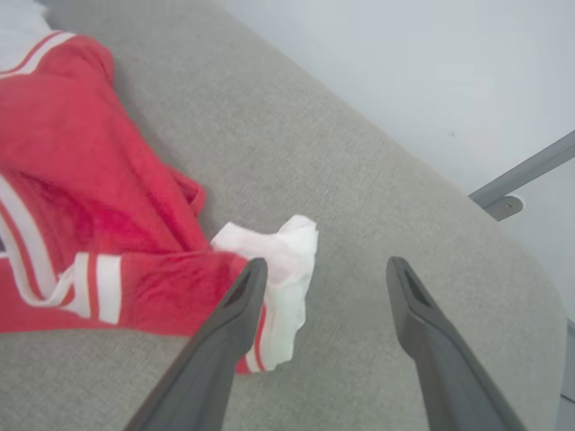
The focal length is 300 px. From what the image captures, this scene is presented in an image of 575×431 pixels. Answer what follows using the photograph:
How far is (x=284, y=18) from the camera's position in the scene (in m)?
0.371

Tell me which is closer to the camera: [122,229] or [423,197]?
[122,229]

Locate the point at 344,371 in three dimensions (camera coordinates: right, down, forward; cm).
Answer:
(4.4, 12.2, 22.5)

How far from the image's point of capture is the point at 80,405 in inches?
7.42

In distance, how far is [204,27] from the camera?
1.021 ft

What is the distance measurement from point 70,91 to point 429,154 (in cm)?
40.2

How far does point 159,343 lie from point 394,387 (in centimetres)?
18.2

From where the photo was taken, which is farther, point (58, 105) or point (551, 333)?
point (551, 333)

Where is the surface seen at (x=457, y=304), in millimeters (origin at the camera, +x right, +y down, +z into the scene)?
(165, 88, 269)

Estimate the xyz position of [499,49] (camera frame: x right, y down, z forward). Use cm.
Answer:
(20.9, -16.5, 26.2)

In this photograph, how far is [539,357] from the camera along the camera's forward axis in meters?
0.273

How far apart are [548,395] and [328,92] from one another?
1.292ft

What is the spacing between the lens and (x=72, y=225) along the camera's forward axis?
169mm

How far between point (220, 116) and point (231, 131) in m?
0.018

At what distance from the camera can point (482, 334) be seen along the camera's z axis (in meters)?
0.264

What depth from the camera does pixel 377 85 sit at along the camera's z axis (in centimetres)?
37.1

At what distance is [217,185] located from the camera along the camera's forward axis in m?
0.249

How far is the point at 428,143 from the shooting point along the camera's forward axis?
15.49 inches

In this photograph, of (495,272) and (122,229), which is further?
(495,272)

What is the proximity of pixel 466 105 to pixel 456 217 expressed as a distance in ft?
0.446

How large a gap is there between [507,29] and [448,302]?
26.6 centimetres
